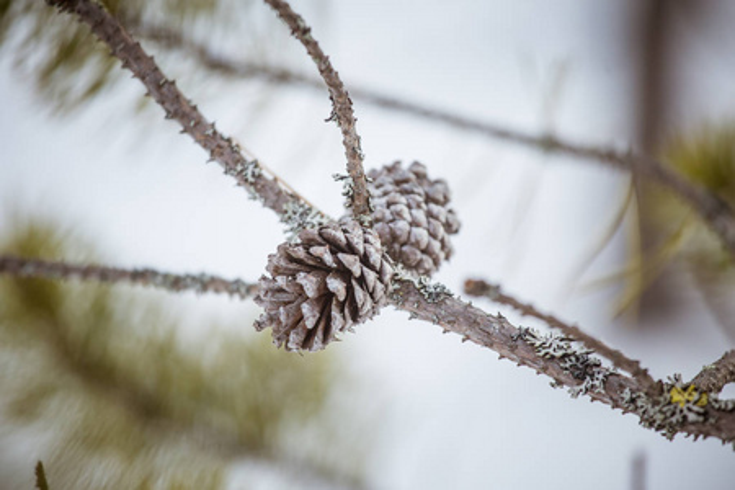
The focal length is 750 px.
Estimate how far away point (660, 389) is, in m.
0.23
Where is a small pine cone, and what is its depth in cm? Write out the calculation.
Position in the image: (324, 285)
Opposite edges: (257, 329), (379, 240)
Apparent size = sqrt((379 - 257)^2 + (329 - 240)^2) = 151 px
Actual size ≈ 4.8 cm
Distance = focal length * actual size / apparent size = 750 * 4.8 / 151 = 23.8 cm
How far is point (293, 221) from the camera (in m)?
0.27
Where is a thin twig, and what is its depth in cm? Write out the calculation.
Position in the image: (562, 325)
Opposite edges: (467, 280), (654, 381)
Apparent size = sqrt((654 - 467)^2 + (381 - 280)^2) = 213 px
Actual size ≈ 6.6 cm
Distance = focal length * actual size / apparent size = 750 * 6.6 / 213 = 23.2 cm
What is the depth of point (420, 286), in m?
0.26
